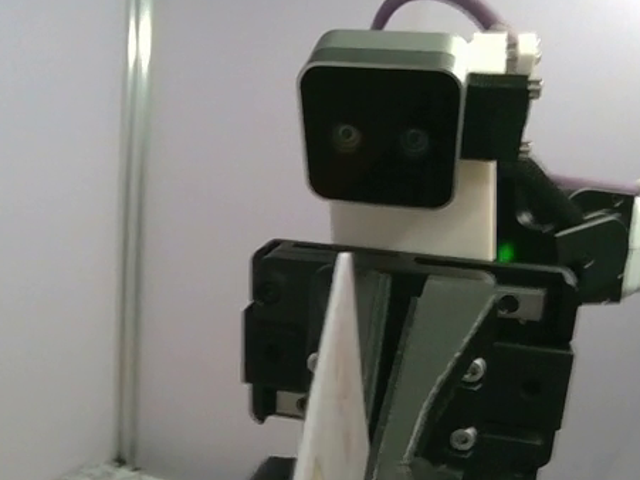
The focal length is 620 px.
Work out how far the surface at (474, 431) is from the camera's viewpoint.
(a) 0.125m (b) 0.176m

(b) 0.176m

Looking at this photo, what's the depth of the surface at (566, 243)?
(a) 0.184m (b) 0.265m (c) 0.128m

(b) 0.265m

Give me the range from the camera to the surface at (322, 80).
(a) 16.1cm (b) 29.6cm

(a) 16.1cm

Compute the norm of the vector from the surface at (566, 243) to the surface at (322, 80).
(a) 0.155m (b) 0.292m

(a) 0.155m

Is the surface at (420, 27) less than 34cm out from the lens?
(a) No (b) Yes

(a) No

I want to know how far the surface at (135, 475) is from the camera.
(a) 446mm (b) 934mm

(b) 934mm

